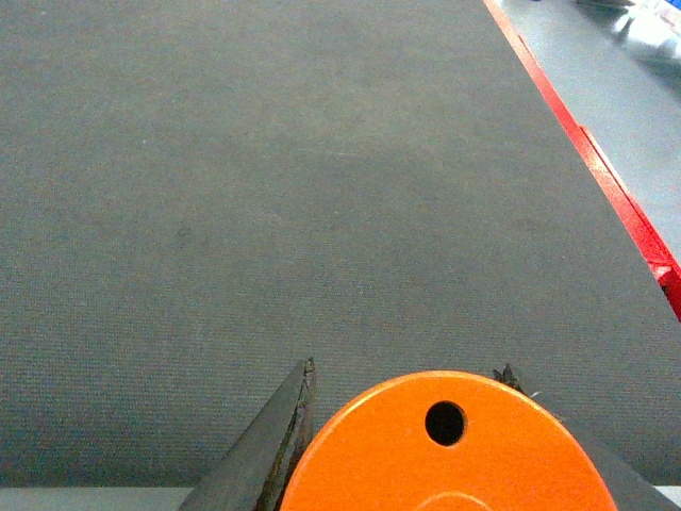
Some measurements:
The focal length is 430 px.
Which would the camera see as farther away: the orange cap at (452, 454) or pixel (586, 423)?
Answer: Pixel (586, 423)
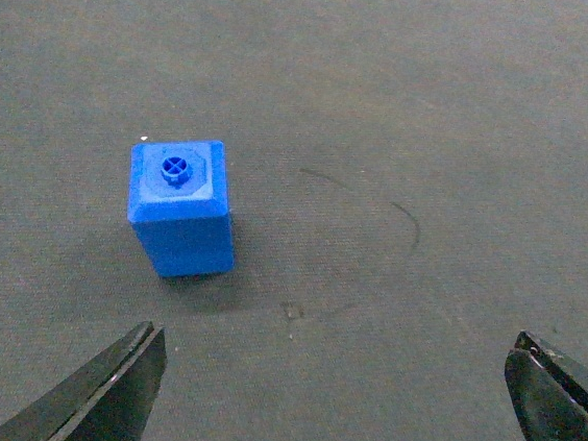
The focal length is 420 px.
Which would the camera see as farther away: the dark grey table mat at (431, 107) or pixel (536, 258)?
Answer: The dark grey table mat at (431, 107)
